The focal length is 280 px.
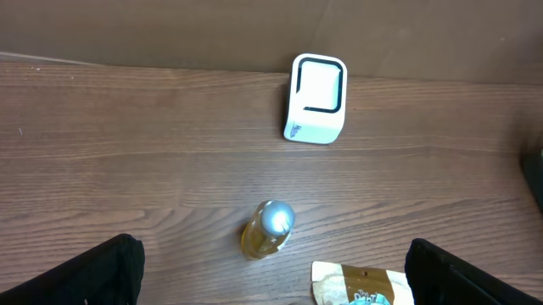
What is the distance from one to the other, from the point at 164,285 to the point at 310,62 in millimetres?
382

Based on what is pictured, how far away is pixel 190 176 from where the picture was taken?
41.9 centimetres

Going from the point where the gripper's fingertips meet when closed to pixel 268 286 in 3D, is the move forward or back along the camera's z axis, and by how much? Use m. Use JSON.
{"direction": "forward", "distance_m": 0.279}

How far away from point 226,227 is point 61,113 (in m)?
0.317

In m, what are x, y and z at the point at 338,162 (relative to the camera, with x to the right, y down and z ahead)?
(0.113, 0.016, 0.468)

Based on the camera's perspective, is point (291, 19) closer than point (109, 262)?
No

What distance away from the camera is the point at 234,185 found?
0.425 meters

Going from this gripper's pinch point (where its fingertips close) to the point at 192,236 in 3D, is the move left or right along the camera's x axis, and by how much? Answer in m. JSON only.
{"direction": "left", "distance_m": 0.112}

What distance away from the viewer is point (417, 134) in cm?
51.8

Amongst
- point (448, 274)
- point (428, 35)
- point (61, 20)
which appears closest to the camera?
point (448, 274)

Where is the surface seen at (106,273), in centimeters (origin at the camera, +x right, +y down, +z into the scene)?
(-4.8, 3.5, 7.8)

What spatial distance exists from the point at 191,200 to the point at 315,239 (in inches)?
7.56

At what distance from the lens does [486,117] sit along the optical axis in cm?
56.2

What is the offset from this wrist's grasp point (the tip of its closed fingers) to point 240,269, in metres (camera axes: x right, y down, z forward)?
(-0.043, 0.127, 0.282)

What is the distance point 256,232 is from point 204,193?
16.6cm

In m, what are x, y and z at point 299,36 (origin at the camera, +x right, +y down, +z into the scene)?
(0.044, -0.194, 0.456)

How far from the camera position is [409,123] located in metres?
0.526

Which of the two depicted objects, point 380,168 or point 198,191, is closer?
point 198,191

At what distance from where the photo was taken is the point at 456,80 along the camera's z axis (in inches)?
23.26

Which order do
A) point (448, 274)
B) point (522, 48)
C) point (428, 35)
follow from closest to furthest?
point (448, 274) → point (428, 35) → point (522, 48)

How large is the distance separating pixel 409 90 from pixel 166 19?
0.469m

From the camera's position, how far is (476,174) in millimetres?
501

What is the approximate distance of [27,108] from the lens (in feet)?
1.388

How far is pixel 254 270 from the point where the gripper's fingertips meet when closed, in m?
0.313

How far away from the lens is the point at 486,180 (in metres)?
0.500

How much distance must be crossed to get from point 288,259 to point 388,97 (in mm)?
365

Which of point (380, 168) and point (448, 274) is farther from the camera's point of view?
point (380, 168)
